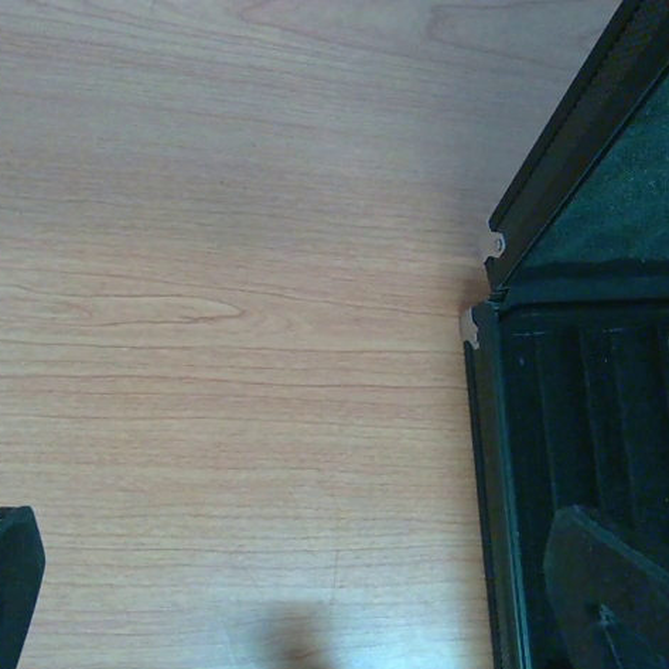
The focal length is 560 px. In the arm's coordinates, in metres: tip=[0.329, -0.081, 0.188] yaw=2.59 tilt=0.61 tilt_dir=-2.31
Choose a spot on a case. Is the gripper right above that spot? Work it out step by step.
Case: at (614, 243)
Going straight down, the gripper lands at: (246, 470)
Offset right in the picture ≈ 0.155 m
Offset up in the picture ≈ 0.100 m
Picture right, in the arm's axes = (cos(yaw), sin(yaw)) = (cos(2.59), sin(2.59)) = (-0.852, 0.524)
Picture up, in the arm's axes = (-sin(yaw), cos(yaw)) = (-0.524, -0.852)
Move = offset right × picture right + offset up × picture up = 0.155 × (-0.852, 0.524) + 0.100 × (-0.524, -0.852) = (-0.184, -0.004) m
New position = tip + move = (0.329, -0.081) + (-0.184, -0.004) = (0.145, -0.085) m
Length of the move = √((-0.184)² + (-0.004)²) = 0.184 m
Lined up (within 0.02 m)? 0.184 ≥ 0.02, so no
